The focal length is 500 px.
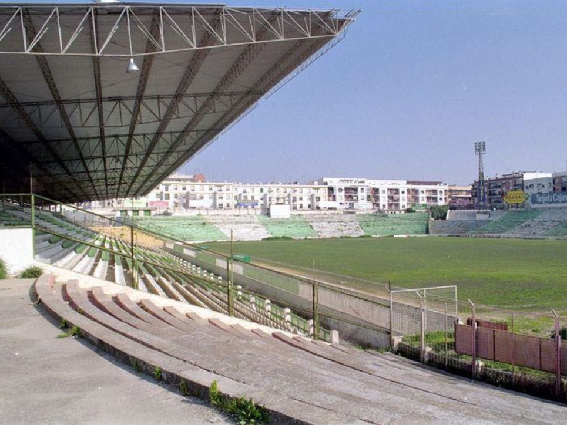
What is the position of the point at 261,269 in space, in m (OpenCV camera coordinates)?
(-0.72, 1.88, 16.77)

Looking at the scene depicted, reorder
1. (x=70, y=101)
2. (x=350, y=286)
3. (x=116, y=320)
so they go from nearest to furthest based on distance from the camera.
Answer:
(x=116, y=320), (x=70, y=101), (x=350, y=286)

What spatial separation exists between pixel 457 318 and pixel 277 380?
723cm

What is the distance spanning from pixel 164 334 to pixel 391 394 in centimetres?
281

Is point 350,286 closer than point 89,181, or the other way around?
point 350,286

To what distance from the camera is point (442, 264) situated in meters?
32.9

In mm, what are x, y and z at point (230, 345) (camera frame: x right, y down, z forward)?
(-599, 1508, 5720)

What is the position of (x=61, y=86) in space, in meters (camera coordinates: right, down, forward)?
(-6.97, -3.96, 15.92)

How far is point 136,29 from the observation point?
12.5 m

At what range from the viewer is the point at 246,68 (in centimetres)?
1620

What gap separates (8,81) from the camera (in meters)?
14.9

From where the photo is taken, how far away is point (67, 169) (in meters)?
34.4

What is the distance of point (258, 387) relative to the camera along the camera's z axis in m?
3.95

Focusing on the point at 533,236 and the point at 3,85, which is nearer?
the point at 3,85

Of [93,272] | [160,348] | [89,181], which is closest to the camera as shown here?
[160,348]

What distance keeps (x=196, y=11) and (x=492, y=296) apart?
47.4 ft

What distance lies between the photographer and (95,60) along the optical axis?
13617 mm

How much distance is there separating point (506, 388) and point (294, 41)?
10.5 metres

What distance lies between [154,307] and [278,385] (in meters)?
4.86

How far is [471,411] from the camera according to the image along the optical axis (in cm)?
466

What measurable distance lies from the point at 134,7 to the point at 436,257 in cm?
3256

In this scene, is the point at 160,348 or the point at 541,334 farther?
the point at 541,334

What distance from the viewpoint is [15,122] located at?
1988cm
